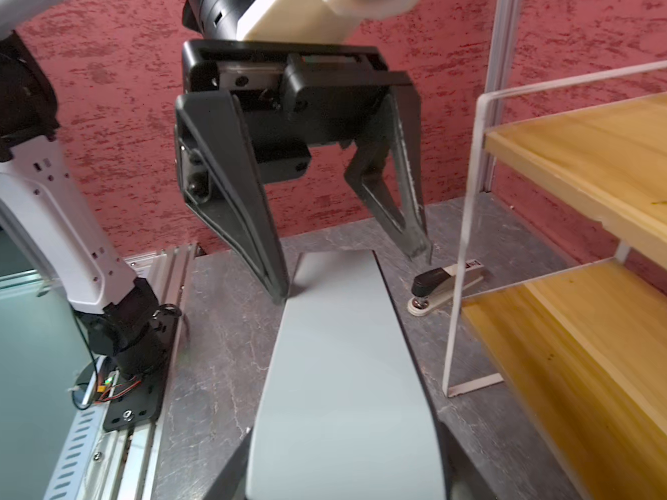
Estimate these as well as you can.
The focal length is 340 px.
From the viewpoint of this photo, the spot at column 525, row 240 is 67.4 centimeters away.
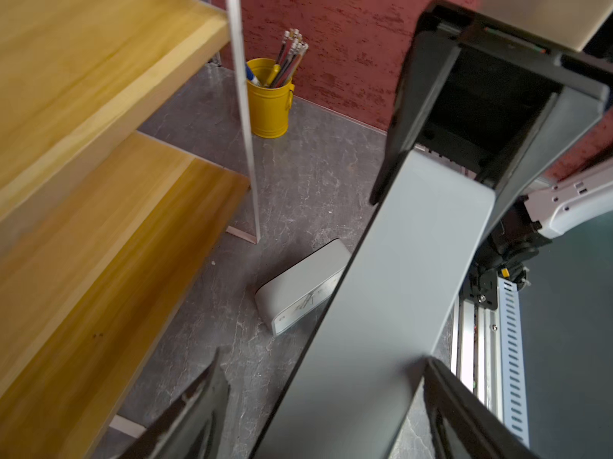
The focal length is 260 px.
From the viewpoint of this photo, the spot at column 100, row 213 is 29.4 centimeters away.
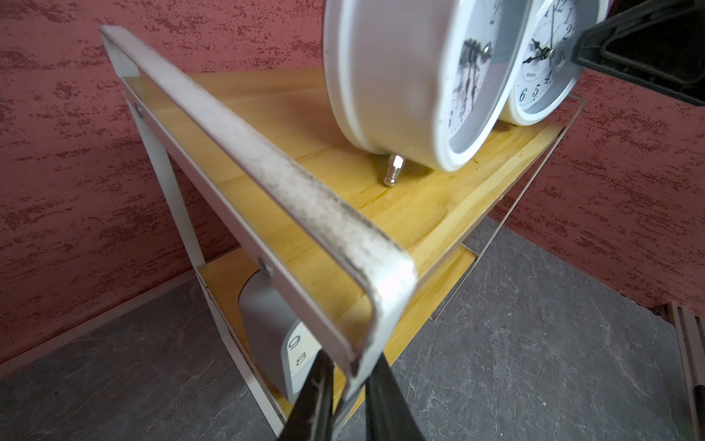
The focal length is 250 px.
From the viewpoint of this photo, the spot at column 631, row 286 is 60.9 centimeters away.
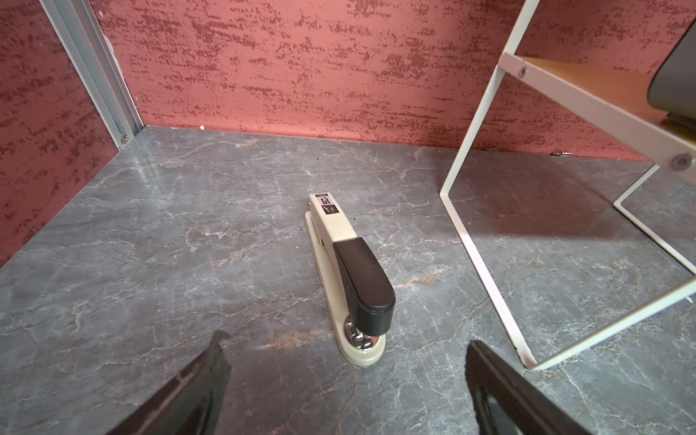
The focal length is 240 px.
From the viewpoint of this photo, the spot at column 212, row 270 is 21.8 centimeters away.
